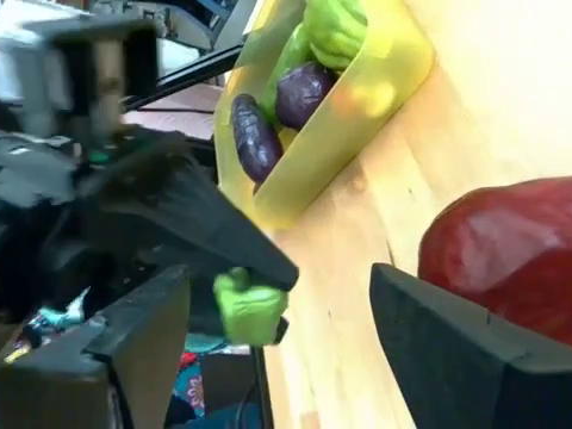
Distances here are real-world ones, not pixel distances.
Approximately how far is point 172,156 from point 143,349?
0.360ft

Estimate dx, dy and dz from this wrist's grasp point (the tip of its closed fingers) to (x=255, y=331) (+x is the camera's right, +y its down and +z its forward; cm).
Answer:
(-1.2, 2.6, 3.7)

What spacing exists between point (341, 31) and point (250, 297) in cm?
23.6

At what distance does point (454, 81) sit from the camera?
26.5 cm

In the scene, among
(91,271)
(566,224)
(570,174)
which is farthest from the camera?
(570,174)

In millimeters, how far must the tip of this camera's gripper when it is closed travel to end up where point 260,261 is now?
35

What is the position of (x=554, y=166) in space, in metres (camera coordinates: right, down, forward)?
(0.134, -0.024, 0.206)

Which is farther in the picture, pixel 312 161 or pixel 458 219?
pixel 312 161

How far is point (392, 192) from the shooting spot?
0.997 feet

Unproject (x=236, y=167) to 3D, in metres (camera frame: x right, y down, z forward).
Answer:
(-0.063, -0.059, 0.482)

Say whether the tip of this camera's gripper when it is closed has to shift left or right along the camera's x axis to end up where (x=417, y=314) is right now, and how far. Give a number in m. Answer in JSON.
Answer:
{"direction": "right", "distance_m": 0.026}

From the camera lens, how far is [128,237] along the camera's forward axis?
0.470 feet

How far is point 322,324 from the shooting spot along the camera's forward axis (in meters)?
0.36

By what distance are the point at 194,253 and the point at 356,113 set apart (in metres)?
0.20

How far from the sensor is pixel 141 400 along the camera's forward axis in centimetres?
5.9

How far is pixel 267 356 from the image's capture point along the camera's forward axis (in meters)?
0.45

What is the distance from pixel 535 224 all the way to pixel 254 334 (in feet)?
0.36

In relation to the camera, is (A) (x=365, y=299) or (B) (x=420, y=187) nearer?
(B) (x=420, y=187)

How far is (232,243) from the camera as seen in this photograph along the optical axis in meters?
0.14

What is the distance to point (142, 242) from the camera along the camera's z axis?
0.14 meters

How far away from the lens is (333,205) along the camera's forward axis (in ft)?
1.21

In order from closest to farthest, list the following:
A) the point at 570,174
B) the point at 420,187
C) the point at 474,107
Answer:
1. the point at 570,174
2. the point at 474,107
3. the point at 420,187

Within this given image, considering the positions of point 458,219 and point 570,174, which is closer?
point 458,219

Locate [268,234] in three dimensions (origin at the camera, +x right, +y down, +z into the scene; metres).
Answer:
(-0.023, 0.025, 0.483)

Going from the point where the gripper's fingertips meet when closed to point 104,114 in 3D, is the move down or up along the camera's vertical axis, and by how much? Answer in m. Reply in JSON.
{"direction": "up", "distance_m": 0.056}

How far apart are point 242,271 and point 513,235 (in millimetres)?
102

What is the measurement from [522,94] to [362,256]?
158 mm
